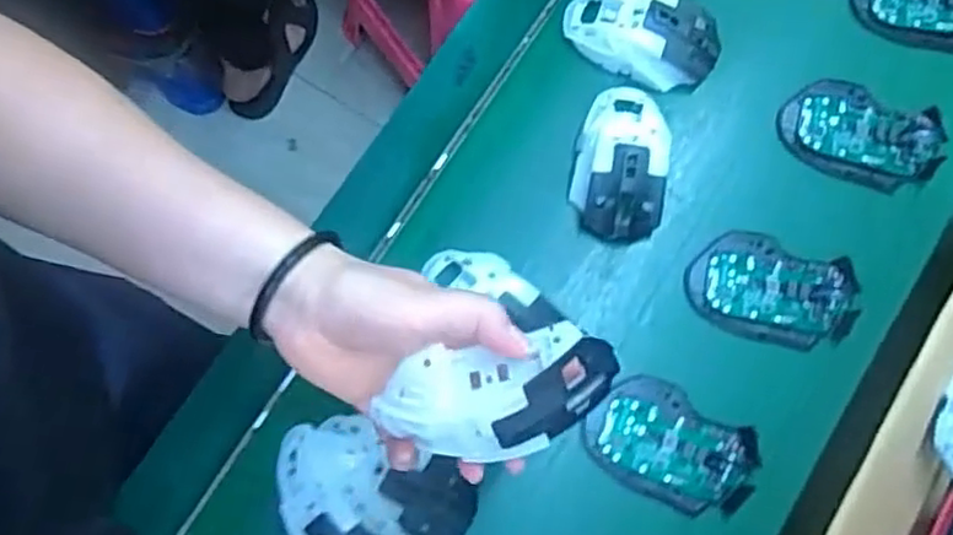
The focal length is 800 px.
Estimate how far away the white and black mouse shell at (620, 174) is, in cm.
58.3
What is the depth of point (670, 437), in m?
0.539
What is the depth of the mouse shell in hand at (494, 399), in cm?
36.4
